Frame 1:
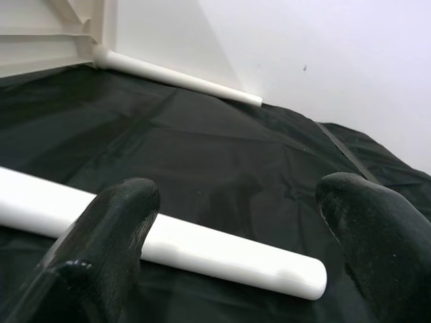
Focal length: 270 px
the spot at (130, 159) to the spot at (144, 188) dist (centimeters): 18.7
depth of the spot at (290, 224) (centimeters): 23.4
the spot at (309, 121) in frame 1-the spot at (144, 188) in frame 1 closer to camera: spot at (144, 188) in frame 1
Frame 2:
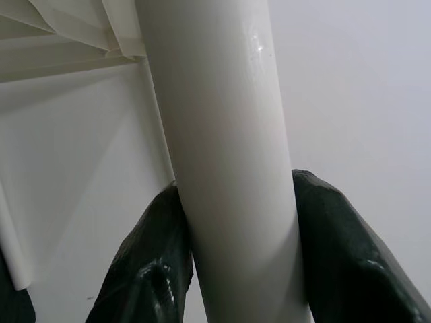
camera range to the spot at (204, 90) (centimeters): 6.3
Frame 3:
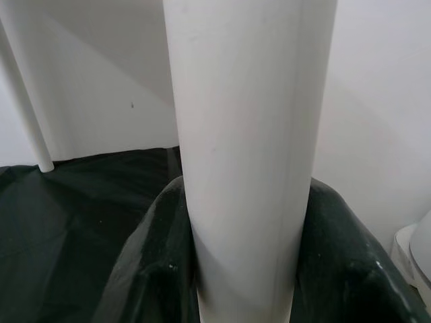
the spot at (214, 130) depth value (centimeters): 5.6
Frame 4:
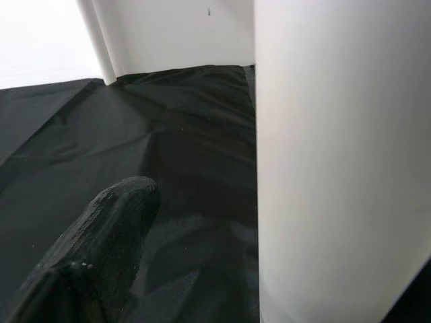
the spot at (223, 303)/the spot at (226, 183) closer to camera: spot at (223, 303)
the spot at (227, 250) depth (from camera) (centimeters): 19.5
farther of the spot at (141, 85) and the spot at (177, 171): spot at (141, 85)
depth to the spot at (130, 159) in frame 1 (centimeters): 26.5
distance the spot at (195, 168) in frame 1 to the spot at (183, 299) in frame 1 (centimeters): 15.1
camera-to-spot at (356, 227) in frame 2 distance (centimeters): 6.0
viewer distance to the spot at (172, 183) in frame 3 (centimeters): 7.9
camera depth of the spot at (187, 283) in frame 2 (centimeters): 7.1
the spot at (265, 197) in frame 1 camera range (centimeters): 26.6
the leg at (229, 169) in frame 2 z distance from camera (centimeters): 6.3
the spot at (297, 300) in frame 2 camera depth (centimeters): 7.0
